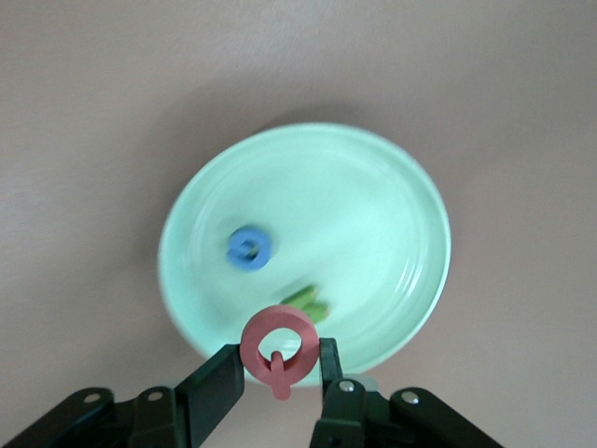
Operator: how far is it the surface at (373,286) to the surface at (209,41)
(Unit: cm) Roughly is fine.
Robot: 20 cm
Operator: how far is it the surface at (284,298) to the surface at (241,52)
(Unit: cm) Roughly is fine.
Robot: 17 cm
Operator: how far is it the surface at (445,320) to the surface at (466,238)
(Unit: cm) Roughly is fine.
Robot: 7 cm
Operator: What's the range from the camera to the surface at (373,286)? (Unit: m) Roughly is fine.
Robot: 0.27 m
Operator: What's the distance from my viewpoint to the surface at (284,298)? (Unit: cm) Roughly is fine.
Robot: 27 cm
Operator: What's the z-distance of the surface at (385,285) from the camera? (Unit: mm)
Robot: 274 mm
